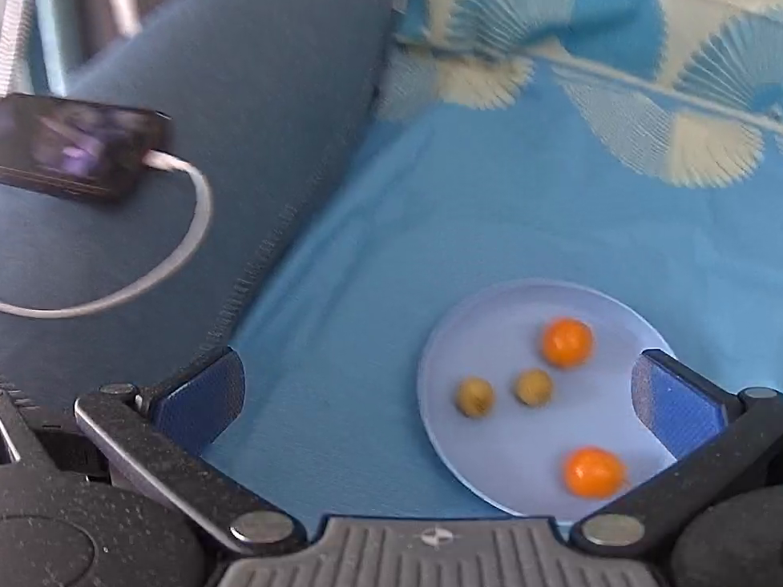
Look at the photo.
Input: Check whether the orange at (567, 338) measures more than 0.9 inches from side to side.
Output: Yes.
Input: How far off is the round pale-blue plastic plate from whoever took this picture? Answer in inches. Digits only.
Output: 14.9
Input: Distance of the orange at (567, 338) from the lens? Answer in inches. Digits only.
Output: 16.7
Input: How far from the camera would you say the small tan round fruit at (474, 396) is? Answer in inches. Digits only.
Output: 15.5
